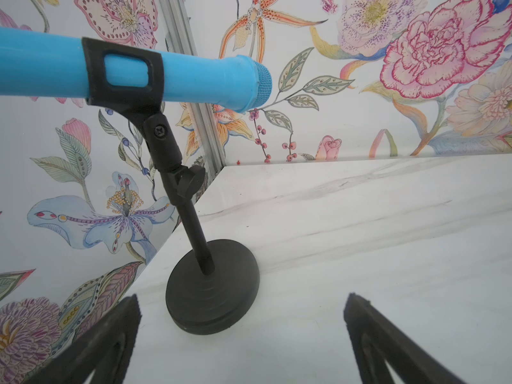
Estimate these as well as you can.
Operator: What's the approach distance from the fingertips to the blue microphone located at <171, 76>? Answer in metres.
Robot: About 0.116 metres.
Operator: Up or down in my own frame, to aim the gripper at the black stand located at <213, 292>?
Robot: Down.
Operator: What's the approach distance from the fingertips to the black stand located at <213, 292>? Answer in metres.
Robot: About 0.100 metres.
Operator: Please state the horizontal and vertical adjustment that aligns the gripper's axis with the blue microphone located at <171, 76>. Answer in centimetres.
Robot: 5.0 centimetres to the left, 8.5 centimetres up.
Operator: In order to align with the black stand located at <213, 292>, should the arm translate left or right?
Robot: Left.
